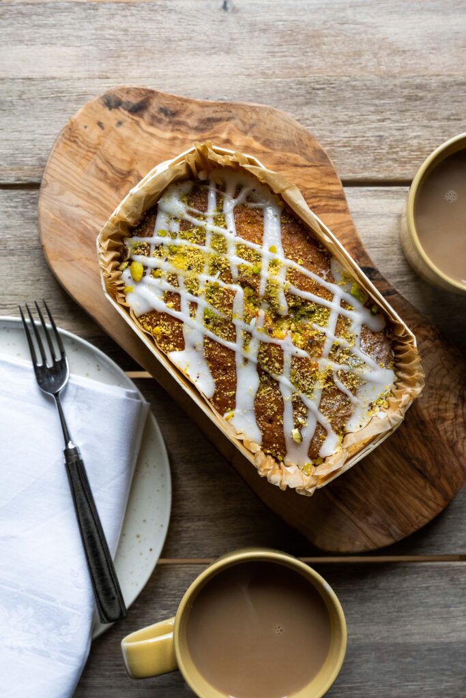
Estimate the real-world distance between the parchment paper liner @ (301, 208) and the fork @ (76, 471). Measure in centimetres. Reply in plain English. approx 20cm
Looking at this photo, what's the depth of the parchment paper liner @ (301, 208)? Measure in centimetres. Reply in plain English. 53cm from the camera.
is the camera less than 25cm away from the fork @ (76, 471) no
